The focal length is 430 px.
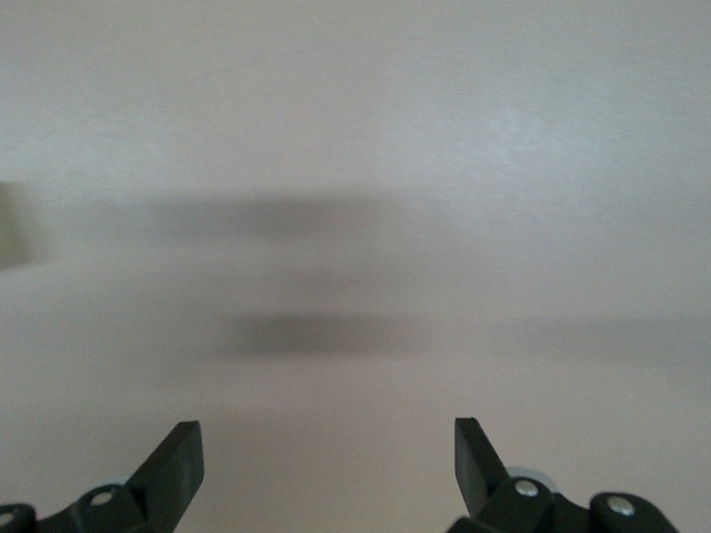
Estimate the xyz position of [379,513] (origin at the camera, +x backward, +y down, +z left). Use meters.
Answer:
(-0.348, 0.200, -0.017)

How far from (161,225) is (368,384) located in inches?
7.67

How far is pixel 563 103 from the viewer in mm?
275

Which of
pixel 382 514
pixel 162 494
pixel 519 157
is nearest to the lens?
pixel 162 494

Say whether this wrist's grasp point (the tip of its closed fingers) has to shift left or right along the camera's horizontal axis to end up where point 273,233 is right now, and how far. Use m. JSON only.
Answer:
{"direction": "left", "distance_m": 0.050}

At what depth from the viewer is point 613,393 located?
309mm

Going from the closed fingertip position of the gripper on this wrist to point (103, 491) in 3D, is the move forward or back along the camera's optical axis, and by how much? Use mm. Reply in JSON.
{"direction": "back", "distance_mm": 60}

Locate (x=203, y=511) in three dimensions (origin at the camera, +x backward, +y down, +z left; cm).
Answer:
(-36.4, 20.8, 13.2)

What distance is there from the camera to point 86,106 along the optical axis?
30.5 centimetres

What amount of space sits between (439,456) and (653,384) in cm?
16.4

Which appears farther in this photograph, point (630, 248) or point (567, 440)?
point (567, 440)

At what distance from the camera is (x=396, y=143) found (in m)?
0.290

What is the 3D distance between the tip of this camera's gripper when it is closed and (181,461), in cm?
5.4

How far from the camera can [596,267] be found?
0.293 m

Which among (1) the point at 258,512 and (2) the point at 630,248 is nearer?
(2) the point at 630,248

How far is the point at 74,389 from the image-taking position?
353 mm

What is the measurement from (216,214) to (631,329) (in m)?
0.306

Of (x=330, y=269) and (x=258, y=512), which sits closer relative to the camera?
(x=330, y=269)

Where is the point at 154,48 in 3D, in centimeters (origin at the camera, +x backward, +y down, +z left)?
(-29.2, -15.1, 14.0)

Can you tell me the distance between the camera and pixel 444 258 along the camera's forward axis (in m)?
0.302

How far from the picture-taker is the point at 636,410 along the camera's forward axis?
0.310 meters

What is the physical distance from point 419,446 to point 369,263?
0.150 m

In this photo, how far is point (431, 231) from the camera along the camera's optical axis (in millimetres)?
299

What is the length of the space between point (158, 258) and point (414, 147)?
20.6 cm

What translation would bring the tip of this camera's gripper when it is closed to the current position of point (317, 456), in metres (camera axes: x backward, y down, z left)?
(-0.179, 0.092, 0.022)

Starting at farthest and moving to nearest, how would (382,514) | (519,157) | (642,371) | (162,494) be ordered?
(382,514) → (642,371) → (519,157) → (162,494)
